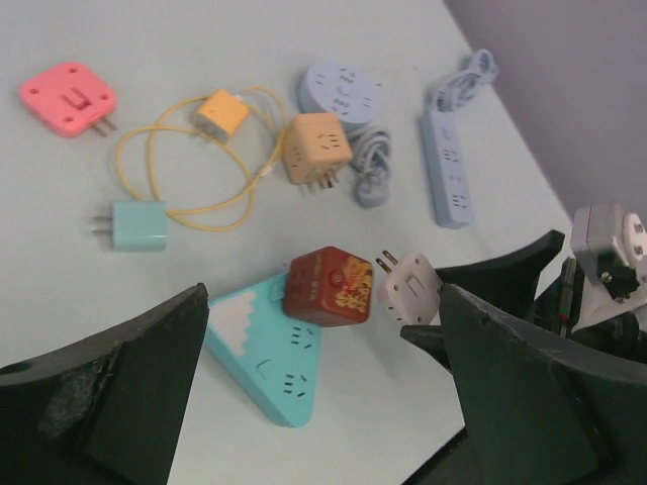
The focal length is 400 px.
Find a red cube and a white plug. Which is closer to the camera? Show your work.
Red cube: pixel (329, 290), depth ≈ 31.7 cm
White plug: pixel (409, 288), depth ≈ 35.1 cm
Depths: 31.7 < 35.1
Answer: red cube
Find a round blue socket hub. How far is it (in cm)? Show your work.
Pixel: (336, 88)
Edges: (303, 79), (377, 111)
Size in the image = √((377 - 303)² + (111 - 79)²) = 81 px
Actual size ≈ 10.1 cm
Depth = focal length × actual size / size in the image = 400 × 10.1 / 81 = 49.9 cm
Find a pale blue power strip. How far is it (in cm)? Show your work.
Pixel: (268, 349)
Edges: (235, 292), (312, 412)
Size in the image = √((312 - 235)² + (412 - 292)²) = 143 px
Actual size ≈ 12.5 cm
Depth = focal length × actual size / size in the image = 400 × 12.5 / 143 = 35.0 cm
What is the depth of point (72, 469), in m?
0.073
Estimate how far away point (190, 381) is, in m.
0.131
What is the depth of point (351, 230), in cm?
46.3
